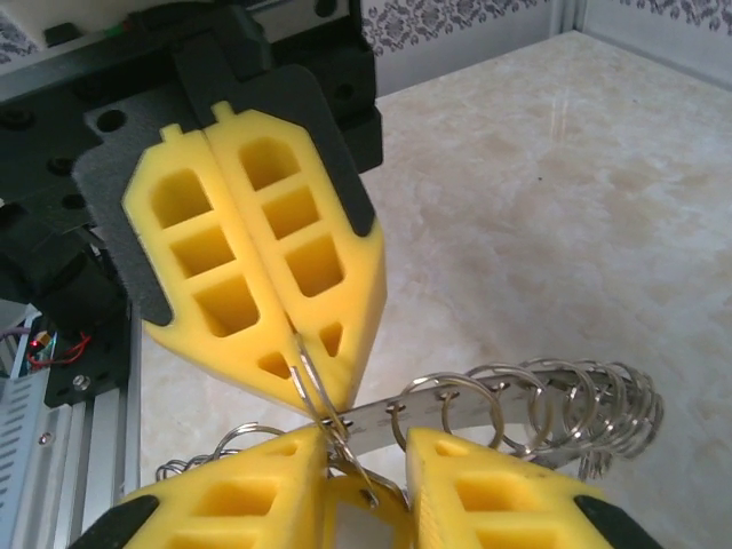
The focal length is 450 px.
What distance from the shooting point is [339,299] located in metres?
0.091

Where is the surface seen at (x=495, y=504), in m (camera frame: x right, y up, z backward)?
(0.021, -0.036, -0.072)

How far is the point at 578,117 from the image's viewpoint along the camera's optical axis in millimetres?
543

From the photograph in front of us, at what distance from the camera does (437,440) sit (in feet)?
0.269

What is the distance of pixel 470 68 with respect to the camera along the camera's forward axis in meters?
0.687

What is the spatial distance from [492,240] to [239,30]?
36.4 cm

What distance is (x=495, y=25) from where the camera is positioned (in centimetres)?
73.1

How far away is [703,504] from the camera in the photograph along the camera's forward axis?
0.254 meters

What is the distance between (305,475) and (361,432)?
3.7cm

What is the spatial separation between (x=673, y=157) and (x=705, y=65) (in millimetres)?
218

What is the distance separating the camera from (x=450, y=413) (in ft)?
0.405

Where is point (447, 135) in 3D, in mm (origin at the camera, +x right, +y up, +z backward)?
(103, 182, -570)

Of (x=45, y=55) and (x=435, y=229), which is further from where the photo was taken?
(x=435, y=229)

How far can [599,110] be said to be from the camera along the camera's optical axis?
0.546 metres

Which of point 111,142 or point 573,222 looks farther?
point 573,222

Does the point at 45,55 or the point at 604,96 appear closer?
the point at 45,55

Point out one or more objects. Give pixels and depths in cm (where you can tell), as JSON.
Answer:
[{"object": "key", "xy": [378, 517], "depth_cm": 9.4}, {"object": "keyring", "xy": [515, 396]}]

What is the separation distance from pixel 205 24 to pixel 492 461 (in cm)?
10.4
